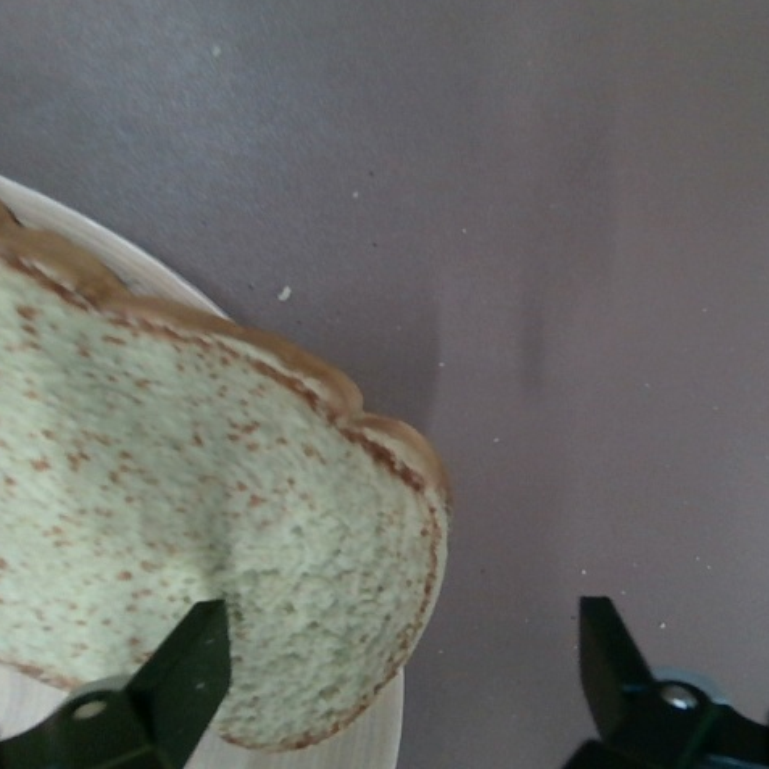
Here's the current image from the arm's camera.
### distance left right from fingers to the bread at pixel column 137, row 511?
0.059 m to the left.

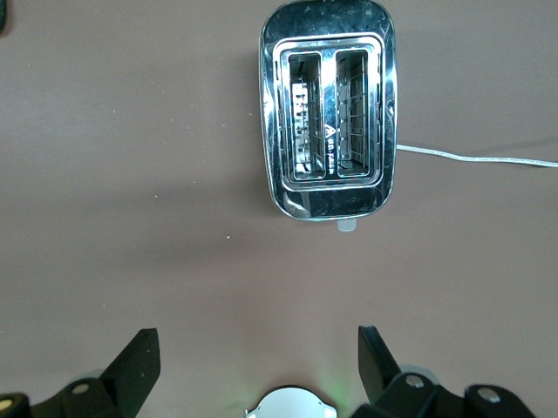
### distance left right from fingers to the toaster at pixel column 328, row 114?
0.066 m to the right.

